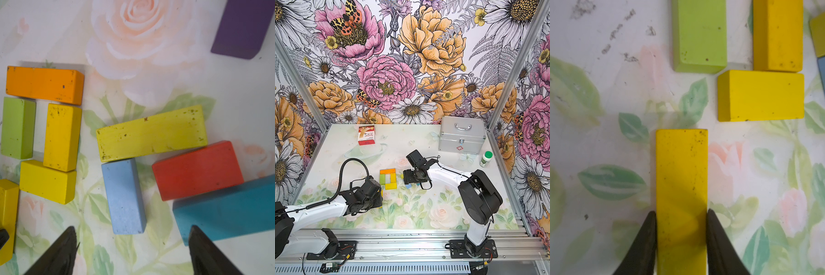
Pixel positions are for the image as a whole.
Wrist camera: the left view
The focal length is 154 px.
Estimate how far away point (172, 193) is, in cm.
12.2
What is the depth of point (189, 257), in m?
0.136
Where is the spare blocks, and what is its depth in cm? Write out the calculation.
Location: (196, 170)
Opposite edges: (157, 185), (237, 160)
Apparent span = sqrt((237 - 157)**2 + (185 - 160)**2) = 84 px
Real span ~ 5.9 cm
Distance from the camera = focal length * real span / apparent span = 154 * 5.9 / 84 = 10.8 cm
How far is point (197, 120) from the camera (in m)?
0.113
